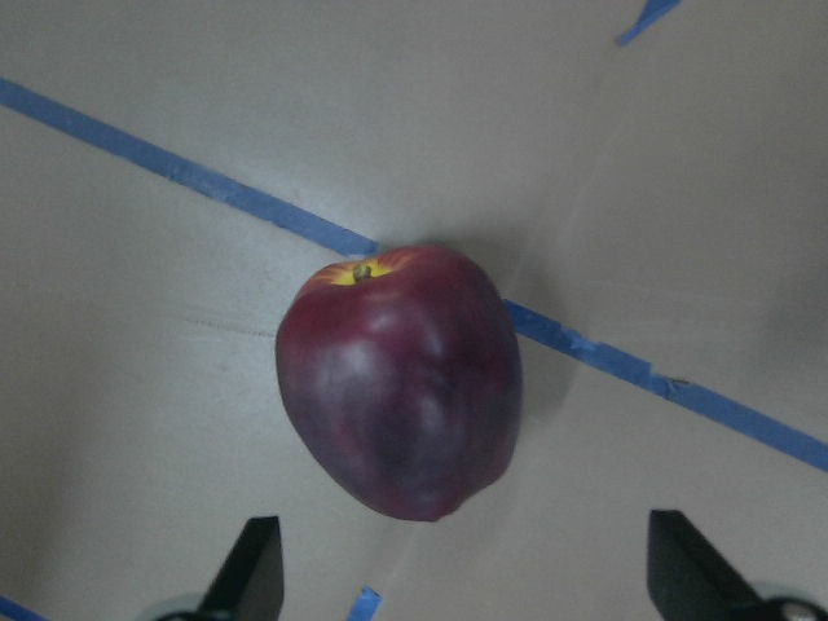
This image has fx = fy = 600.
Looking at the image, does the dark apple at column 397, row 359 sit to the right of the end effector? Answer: No.
